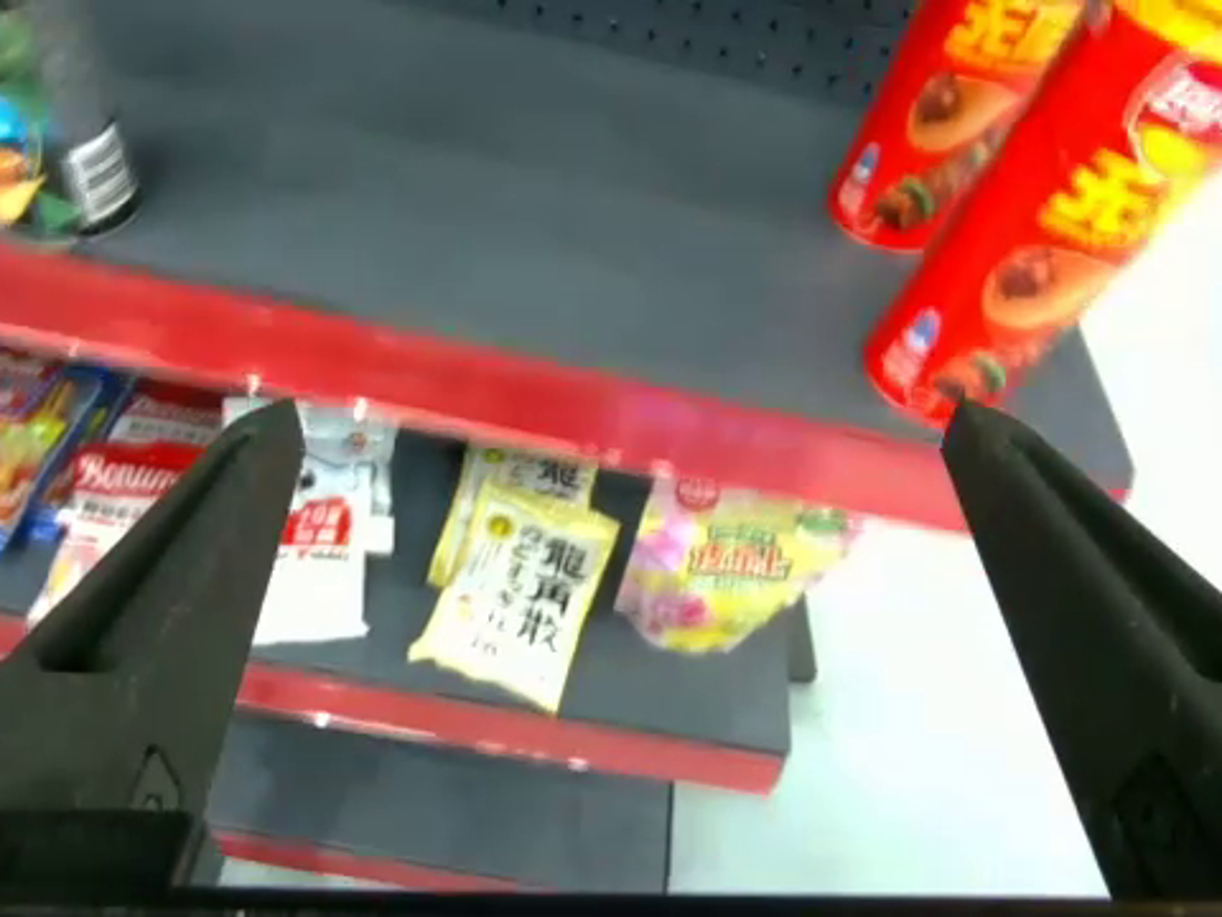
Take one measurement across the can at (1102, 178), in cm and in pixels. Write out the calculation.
Actual span: about 5.7 cm
Edge pixels: (1029, 108), (1154, 227)
Apparent span = sqrt((1154 - 1029)^2 + (227 - 108)^2) = 173 px
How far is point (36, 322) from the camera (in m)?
0.343
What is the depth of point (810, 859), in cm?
110.8
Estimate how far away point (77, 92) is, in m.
0.298
